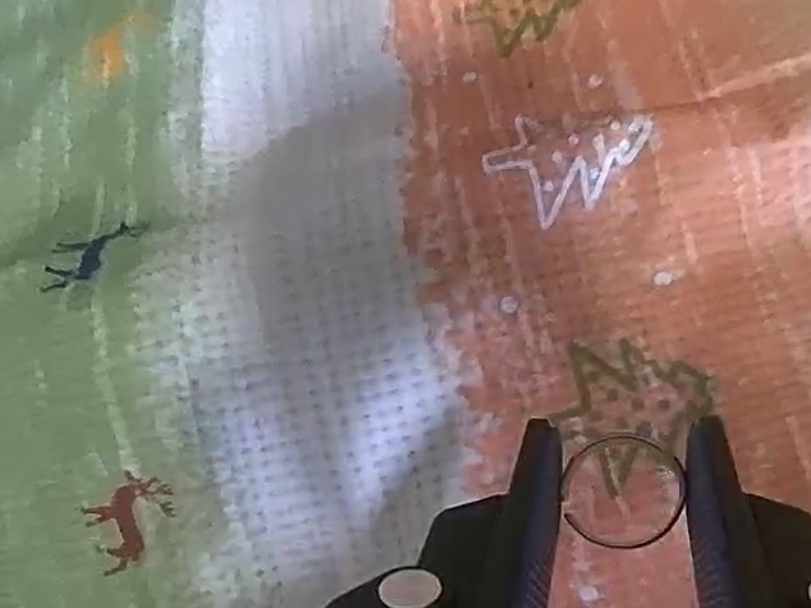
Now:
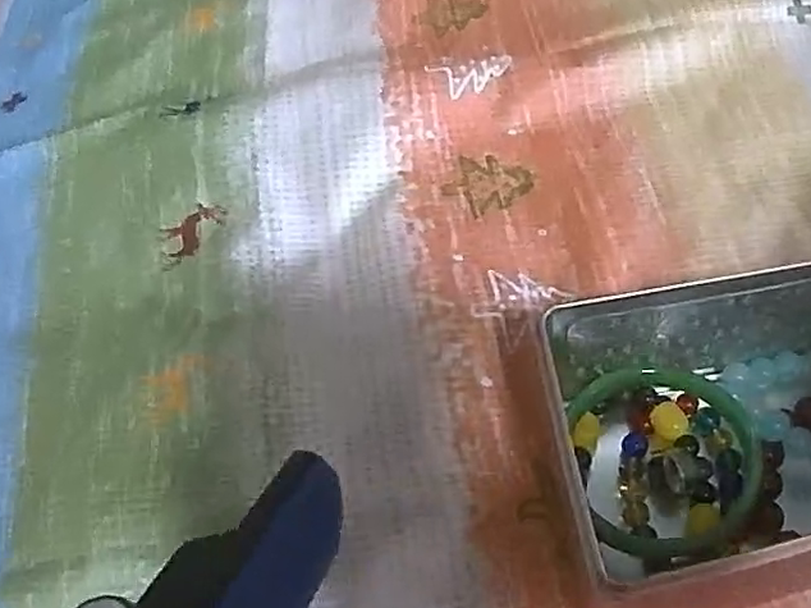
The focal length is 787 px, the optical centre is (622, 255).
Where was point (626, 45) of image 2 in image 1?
out of view
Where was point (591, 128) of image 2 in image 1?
[808, 263]
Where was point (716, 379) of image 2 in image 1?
out of view
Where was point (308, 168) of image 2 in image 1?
[293, 402]
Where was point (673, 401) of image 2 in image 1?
out of view
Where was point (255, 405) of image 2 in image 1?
out of view
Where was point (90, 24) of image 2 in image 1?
out of view
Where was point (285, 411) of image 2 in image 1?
out of view
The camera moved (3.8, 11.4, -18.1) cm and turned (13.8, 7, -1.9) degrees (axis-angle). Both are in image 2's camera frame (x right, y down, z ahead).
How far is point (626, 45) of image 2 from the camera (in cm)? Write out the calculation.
Same point in image 1: out of view, so can't triangulate
Depth by eye ≈ 40.7 cm
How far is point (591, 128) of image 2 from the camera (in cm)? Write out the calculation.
Same point in image 1: (808, 263)
Lens distortion: small
Without the rotation = (808, 263) rotated by (-13.8, -7, 1.9) degrees = (709, 459)
Parallax in y = 459 - 128 = 331 px
Pixels from centre = 459 - 255 = 204 px
Depth = (focal length · move down - pixels from centre · move ahead) / parallax = (787 · 11.4 - 204 · (-18.1)) / 331 = (8971.8 - (-3692.4)) / 331 = 12664.2 / 331 = 38.3 cm
